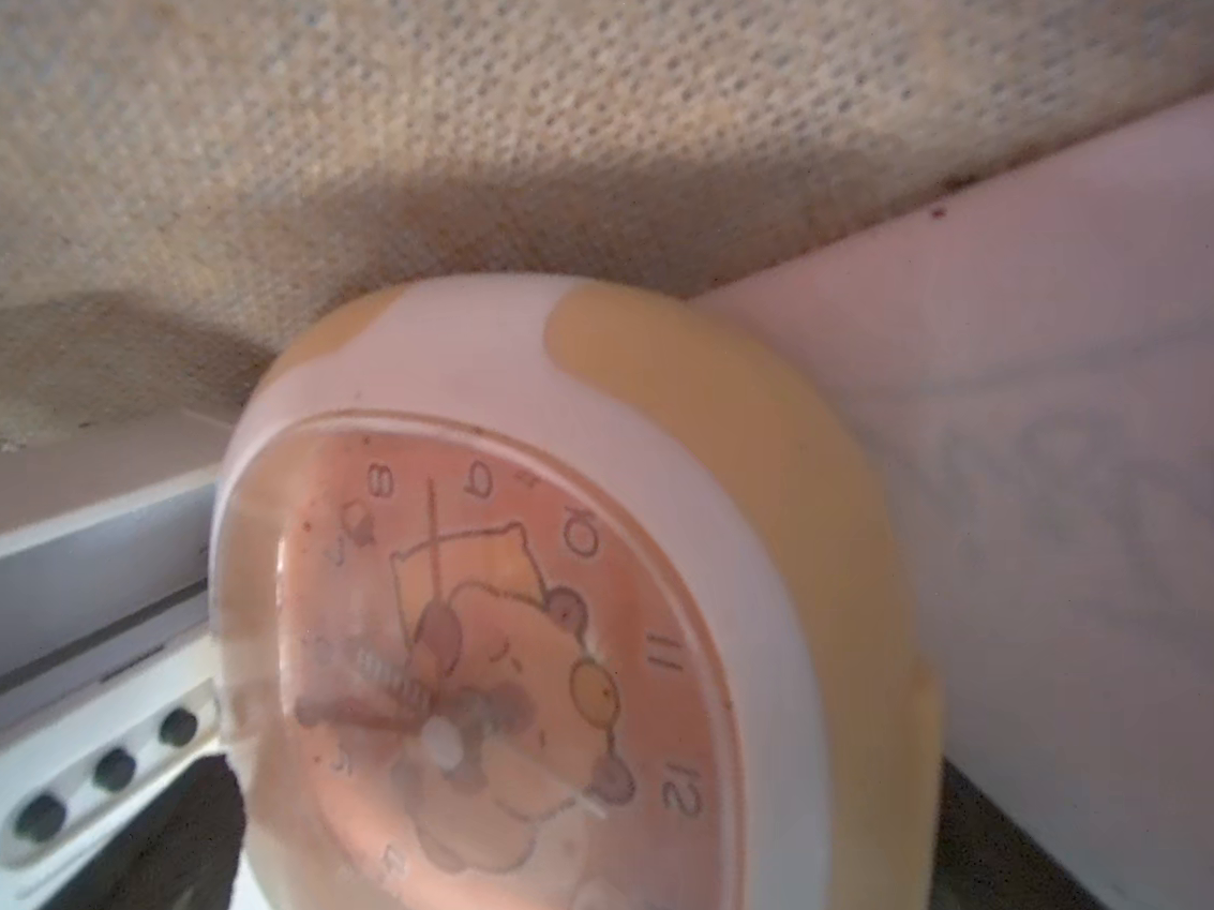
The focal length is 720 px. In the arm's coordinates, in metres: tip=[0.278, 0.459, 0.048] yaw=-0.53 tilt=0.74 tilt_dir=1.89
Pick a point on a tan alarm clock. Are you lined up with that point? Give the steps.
Tan alarm clock: pixel (587, 703)
Where the gripper would land if lowered vertically: (539, 826)
Offset right in the picture ≈ 0.014 m
Offset up in the picture ≈ 0.022 m
Picture right, in the arm's axes = (cos(yaw), sin(yaw)) = (cos(-0.53), sin(-0.53)) = (0.863, -0.506)
Picture up, in the arm's axes = (-sin(yaw), cos(yaw)) = (0.506, 0.863)
Move = offset right · picture right + offset up · picture up = 0.014 · (0.863, -0.506) + 0.022 · (0.506, 0.863) = (0.023, 0.012) m
Goal = tip + move = (0.278, 0.459) + (0.023, 0.012) = (0.301, 0.471) m
Distance to move = √(0.023² + 0.012²) = 0.026 m
Lined up (within 0.02 m)? 0.026 ≥ 0.02, so no
